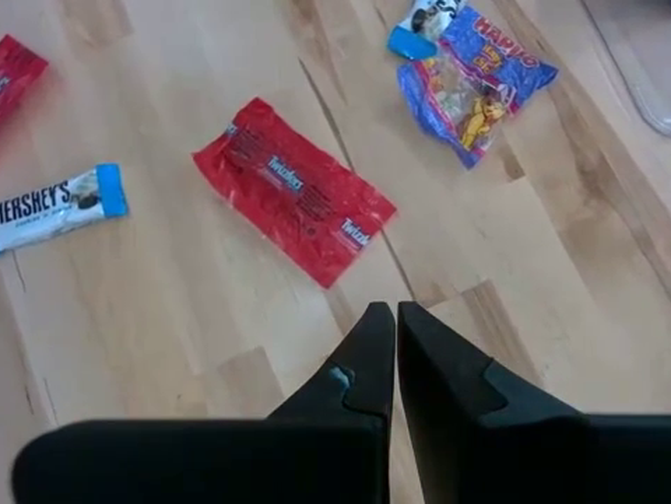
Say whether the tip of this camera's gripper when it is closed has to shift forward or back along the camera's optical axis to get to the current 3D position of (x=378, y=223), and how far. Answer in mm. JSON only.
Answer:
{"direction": "forward", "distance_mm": 146}

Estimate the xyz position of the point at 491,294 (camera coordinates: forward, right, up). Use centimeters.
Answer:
(24.5, 8.6, -2.3)

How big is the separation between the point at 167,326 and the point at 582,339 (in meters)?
0.232

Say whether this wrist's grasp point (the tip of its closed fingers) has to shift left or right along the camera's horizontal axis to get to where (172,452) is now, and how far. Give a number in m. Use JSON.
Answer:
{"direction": "left", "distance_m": 0.029}

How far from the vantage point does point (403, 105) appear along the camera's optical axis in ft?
0.867

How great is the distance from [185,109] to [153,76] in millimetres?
32

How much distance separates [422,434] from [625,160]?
23.3 cm

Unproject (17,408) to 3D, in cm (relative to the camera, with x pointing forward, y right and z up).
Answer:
(27.7, -18.7, -9.2)

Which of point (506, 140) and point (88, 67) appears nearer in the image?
point (506, 140)

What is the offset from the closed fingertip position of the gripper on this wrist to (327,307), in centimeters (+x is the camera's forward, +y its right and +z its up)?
(14.9, -2.1, -1.4)

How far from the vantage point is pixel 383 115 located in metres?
0.265

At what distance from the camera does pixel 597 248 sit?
0.787 ft

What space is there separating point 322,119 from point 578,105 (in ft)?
0.483

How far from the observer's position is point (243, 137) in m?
0.271

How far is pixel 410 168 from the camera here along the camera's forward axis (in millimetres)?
259

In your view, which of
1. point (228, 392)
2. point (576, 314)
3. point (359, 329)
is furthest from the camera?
point (228, 392)

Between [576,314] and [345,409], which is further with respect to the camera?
[576,314]

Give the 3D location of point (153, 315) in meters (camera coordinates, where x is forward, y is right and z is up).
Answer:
(0.272, -0.106, -0.037)

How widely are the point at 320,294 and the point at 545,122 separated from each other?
16.1cm

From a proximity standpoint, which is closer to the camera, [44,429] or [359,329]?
[359,329]

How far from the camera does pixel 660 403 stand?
0.744ft

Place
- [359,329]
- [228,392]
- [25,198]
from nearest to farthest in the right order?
[359,329] < [228,392] < [25,198]

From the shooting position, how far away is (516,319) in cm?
24.2

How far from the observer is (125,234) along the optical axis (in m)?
0.280

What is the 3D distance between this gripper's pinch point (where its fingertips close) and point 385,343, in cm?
2.9

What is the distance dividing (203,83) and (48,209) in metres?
0.119

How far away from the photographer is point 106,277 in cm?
27.8
